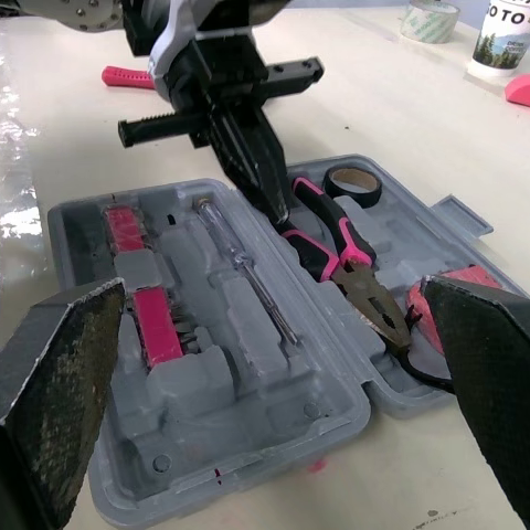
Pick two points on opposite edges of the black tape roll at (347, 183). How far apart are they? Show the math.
Actual size ≈ 4.1 cm
Edge pixels: (325, 176), (381, 194)
Apparent size = √((381 − 325)² + (194 − 176)²) = 59 px
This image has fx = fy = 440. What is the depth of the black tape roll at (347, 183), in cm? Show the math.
Distance from the camera = focal length × actual size / apparent size = 440 × 4.1 / 59 = 30.6 cm
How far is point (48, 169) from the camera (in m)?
0.347
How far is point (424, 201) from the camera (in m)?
0.329
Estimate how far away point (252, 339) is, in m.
0.218
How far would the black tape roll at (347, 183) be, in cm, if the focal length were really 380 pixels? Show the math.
Distance from the camera = focal length × actual size / apparent size = 380 × 4.1 / 59 = 26.4 cm
